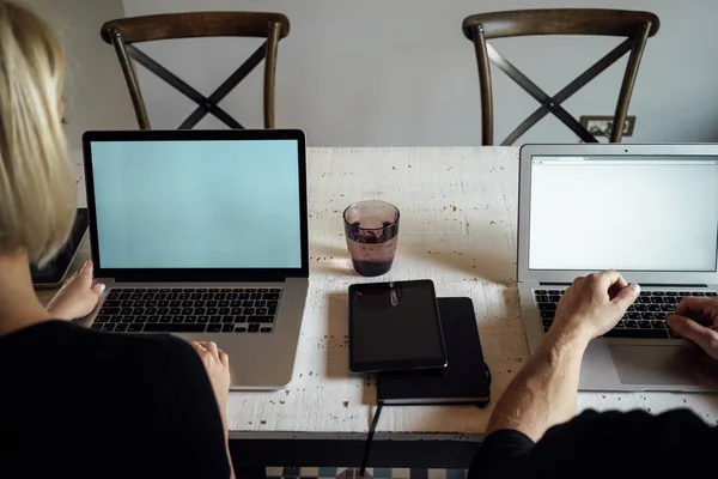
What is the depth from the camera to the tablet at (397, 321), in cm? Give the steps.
Opposite edges: (348, 327), (442, 328)
True span across the view ≈ 13.9 cm
Apparent span = sqrt((442 - 348)^2 + (328 - 327)^2) = 94 px
Focal length ≈ 730 px
Distance from the camera = focal length * true span / apparent span = 730 * 13.9 / 94 = 107.9 cm
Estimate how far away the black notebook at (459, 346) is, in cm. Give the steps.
Opposite edges: (376, 375), (491, 375)
True span across the view ≈ 15.8 cm
Apparent span = 491 - 376 = 115 px
Distance from the camera = focal length * true span / apparent span = 730 * 15.8 / 115 = 100.3 cm
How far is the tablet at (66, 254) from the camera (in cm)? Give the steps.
Opposite edges: (88, 219), (34, 286)
True span across the view ≈ 14.5 cm
Apparent span = sqrt((88 - 34)^2 + (286 - 219)^2) = 86 px
Distance from the camera = focal length * true span / apparent span = 730 * 14.5 / 86 = 123.1 cm
